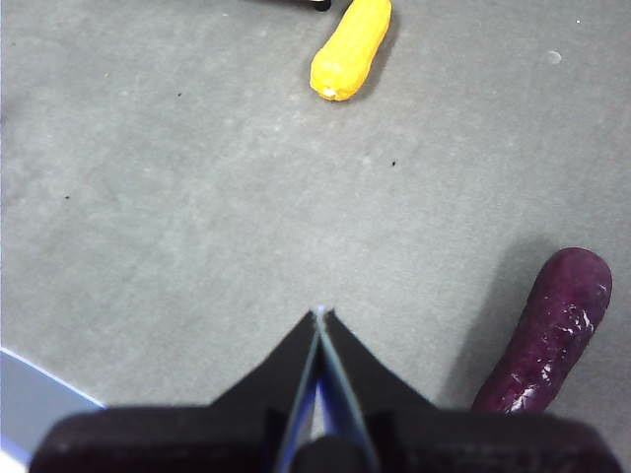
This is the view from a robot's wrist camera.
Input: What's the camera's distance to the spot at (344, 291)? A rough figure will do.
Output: Its depth is about 32 centimeters.
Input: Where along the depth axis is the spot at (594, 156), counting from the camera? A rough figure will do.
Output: 35 centimeters, roughly.
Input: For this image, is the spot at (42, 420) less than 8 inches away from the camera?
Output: no
